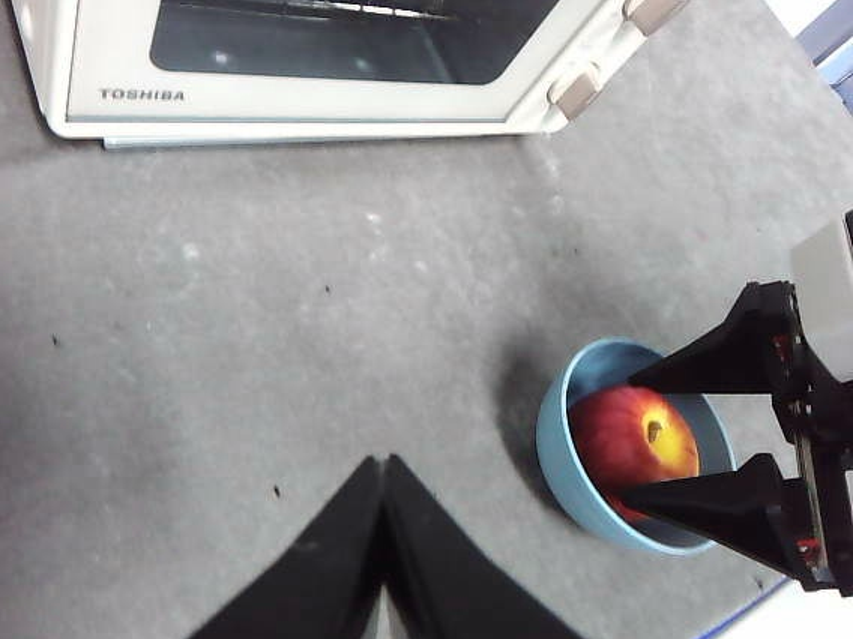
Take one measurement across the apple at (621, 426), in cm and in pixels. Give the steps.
Real span ≈ 5.5 cm
Edge pixels: (598, 391), (658, 481)
Apparent span = √((658 − 598)² + (481 − 391)²) = 108 px
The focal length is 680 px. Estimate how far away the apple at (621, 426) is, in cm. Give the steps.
Depth = focal length × real span ÷ apparent span = 680 × 5.5 ÷ 108 = 34.6 cm
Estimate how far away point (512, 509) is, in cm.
38.4
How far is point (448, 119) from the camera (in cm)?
46.7
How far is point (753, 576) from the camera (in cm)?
43.7
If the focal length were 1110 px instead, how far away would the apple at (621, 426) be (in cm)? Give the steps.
Depth = focal length × real span ÷ apparent span = 1110 × 5.5 ÷ 108 = 56.5 cm
